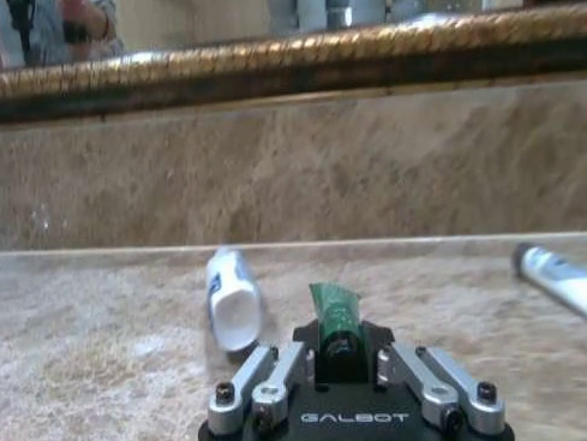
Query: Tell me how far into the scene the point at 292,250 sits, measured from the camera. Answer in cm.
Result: about 45.0 centimetres
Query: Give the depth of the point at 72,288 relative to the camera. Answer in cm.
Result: about 42.3 centimetres
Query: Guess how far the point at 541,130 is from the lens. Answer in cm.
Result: about 39.0 centimetres
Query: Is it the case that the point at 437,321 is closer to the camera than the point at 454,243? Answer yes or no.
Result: yes
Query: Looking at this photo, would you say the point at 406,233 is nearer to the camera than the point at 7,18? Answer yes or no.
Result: yes
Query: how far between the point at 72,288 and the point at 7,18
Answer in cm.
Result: about 127.6 centimetres
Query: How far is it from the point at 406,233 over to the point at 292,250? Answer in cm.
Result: about 13.1 centimetres
